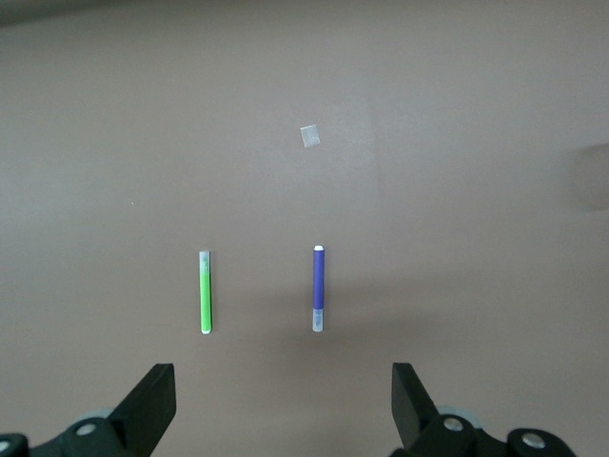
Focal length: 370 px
**Compared with the green pen near <204, 256>, which side is the small pale scrap near <309, 133> on in the image, left or right?**
right

**To get to the small pale scrap near <309, 133>, does the purple pen near <318, 252> need to travel up or down in the frame?**
up

**Horizontal direction for moving the purple pen near <318, 252> to the green pen near <204, 256>? (left/right)**
left

**To be placed on the green pen near <204, 256>, does the small pale scrap near <309, 133> have to go down or up in the frame?**
down

